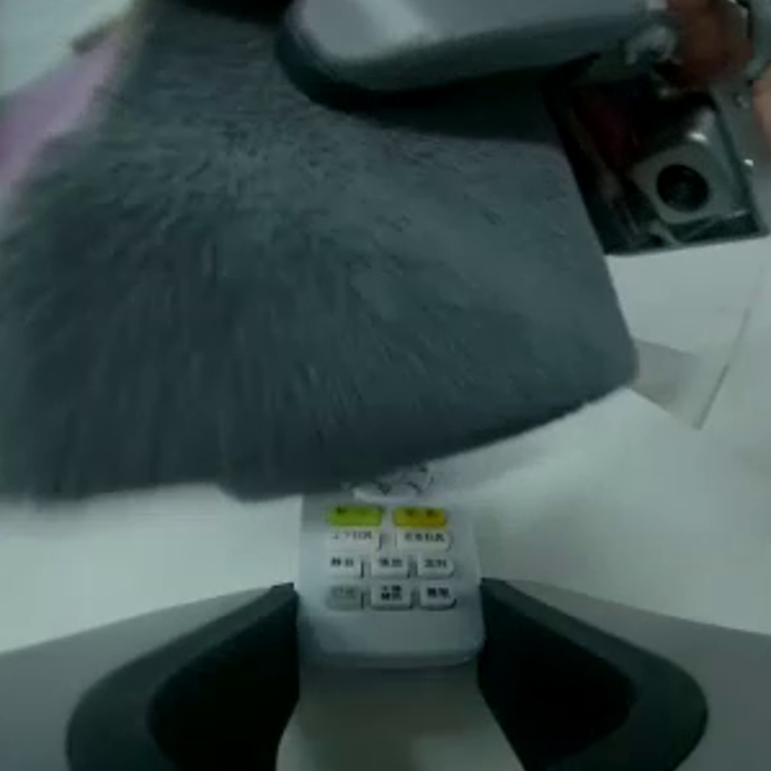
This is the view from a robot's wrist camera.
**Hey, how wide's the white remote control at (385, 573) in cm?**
3.5 cm

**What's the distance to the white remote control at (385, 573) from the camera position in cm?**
7.2 cm

